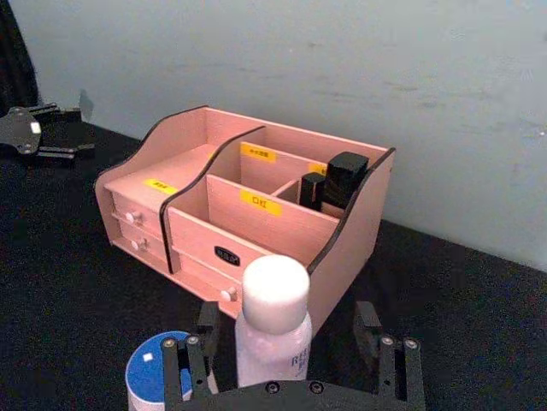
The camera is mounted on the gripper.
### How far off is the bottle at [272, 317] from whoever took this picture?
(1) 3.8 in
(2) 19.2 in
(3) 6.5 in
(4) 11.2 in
3

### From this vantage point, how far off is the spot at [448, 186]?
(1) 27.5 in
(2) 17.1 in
2

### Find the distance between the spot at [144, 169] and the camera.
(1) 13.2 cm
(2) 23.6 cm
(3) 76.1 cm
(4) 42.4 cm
4

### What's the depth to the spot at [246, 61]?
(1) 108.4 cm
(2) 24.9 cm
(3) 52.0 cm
3

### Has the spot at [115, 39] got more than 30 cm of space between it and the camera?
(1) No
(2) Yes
2

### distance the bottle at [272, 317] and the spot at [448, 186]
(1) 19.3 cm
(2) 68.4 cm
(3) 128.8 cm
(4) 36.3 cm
4

